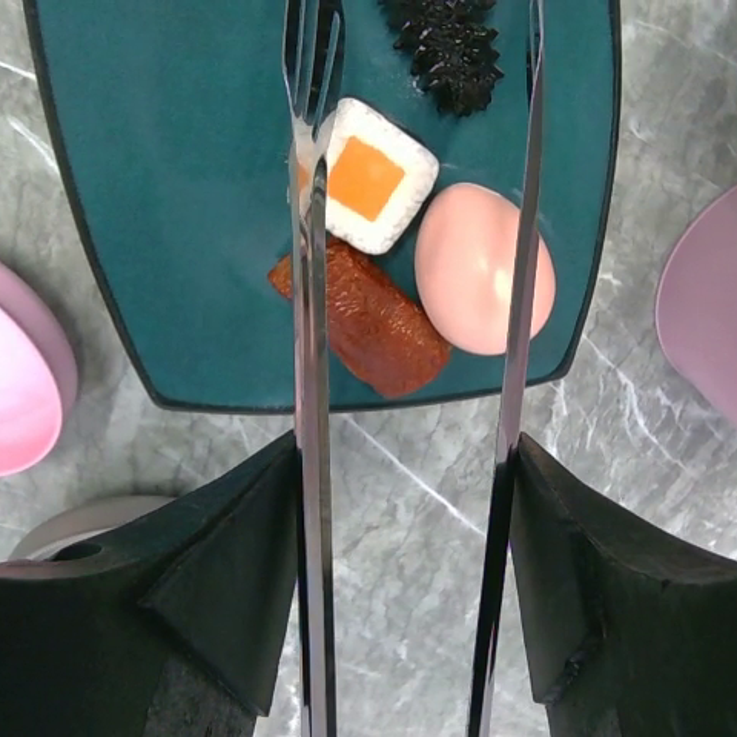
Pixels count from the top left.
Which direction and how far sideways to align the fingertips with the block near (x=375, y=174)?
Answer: left 1.2 cm
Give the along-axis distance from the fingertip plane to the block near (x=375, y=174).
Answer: about 9.1 cm
